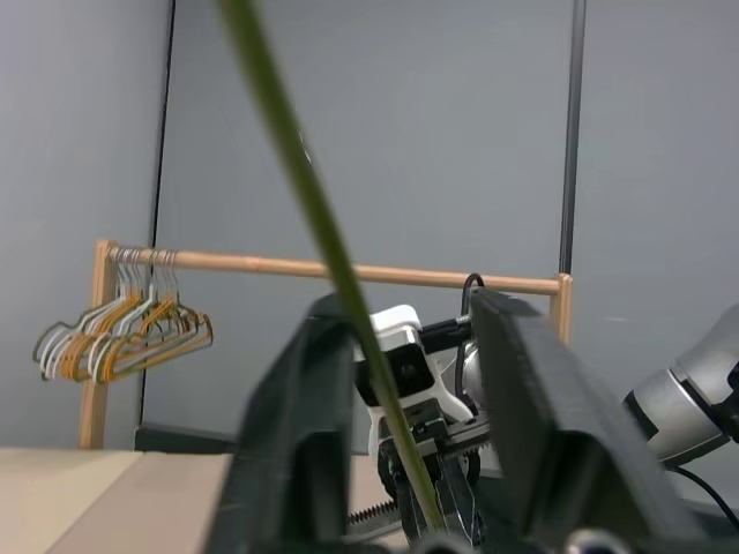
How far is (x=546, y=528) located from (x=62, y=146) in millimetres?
1245

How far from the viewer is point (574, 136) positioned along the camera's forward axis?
1338 millimetres

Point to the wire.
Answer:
(313, 196)

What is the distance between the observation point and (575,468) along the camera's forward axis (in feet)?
0.208

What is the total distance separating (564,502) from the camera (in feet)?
0.216

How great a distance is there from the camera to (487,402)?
85 mm

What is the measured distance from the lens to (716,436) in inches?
13.16

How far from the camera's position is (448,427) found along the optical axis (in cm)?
26.9

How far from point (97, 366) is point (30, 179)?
1.913ft

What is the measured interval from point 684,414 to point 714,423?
1.9 cm

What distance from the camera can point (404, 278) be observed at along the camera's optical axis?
0.704m

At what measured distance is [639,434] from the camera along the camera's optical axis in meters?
0.063

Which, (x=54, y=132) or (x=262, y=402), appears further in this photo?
(x=54, y=132)

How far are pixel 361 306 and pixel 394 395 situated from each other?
2.3 cm

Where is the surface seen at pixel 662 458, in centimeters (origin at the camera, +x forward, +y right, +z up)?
(35.2, 23.1, -14.2)

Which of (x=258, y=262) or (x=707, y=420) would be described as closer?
(x=707, y=420)

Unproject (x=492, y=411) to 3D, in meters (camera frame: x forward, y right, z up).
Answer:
(0.081, 0.022, -0.024)

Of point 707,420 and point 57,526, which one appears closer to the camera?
point 707,420
